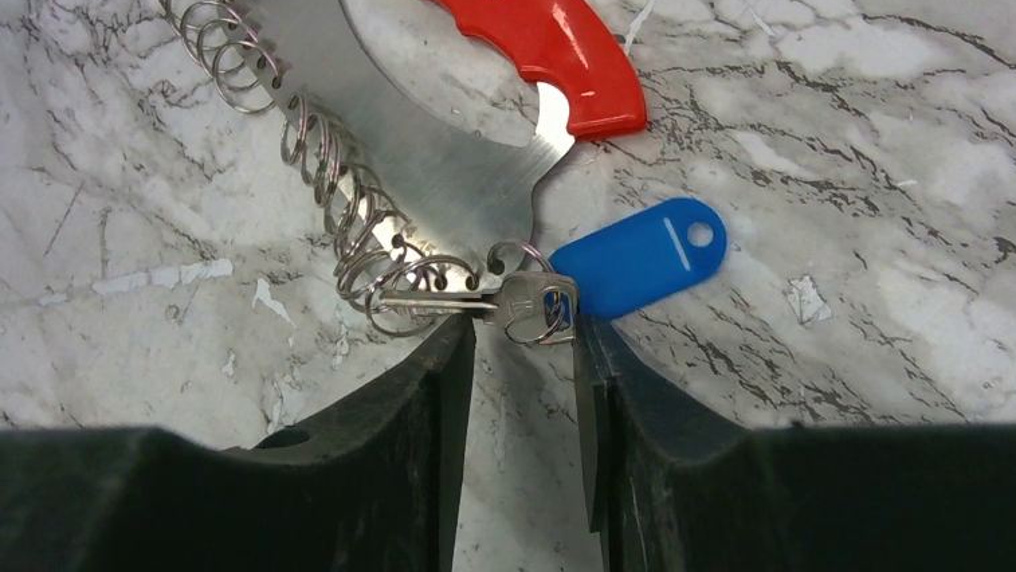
What should the robot do to move the red grip at (533, 20) to where the blue tag at (652, 255) is? Give the distances along the camera's left/right, up/down and forward/back.
[A] left: 3.0 centimetres, up: 6.4 centimetres and back: 1.2 centimetres [B] right: 3.0 centimetres, up: 6.4 centimetres and back: 1.2 centimetres [C] left: 3.0 centimetres, down: 6.4 centimetres and back: 1.2 centimetres [D] right: 3.0 centimetres, down: 6.4 centimetres and back: 1.2 centimetres
Answer: D
Quick one: the blue tag at (652, 255) wider than 4 centimetres?
[A] Yes [B] No
Answer: B
